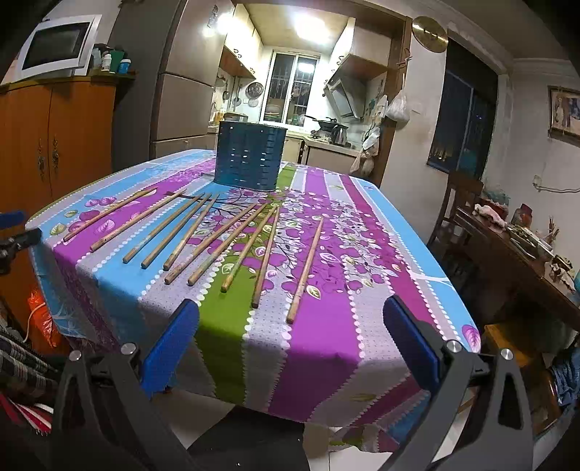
Input: Please tell me whether the point at (237,290) or the tablecloth seen at (326,347) is farther from the camera.
Output: Measured from the camera, the farther of the point at (237,290) and the tablecloth seen at (326,347) is the point at (237,290).
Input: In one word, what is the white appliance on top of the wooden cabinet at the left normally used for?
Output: Heating
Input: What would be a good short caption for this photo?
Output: Wooden sticks on a colorful table
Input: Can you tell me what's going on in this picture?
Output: A gripper is held over a table with a colorful striped and floral cloth, where several wooden sticks lie in front of a dark basket, with a kitchen in the background.
Input: Tell me how far it is between the tablecloth seen at (326,347) and the point at (237,290). Answer in inches.
Output: As the crow flies, the tablecloth seen at (326,347) to the point at (237,290) is 3.9 inches.
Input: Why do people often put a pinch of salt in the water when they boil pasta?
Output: They add salt so the pasta picks up flavor as it cooks.
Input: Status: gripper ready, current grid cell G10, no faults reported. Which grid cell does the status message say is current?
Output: The current grid cell is G10.
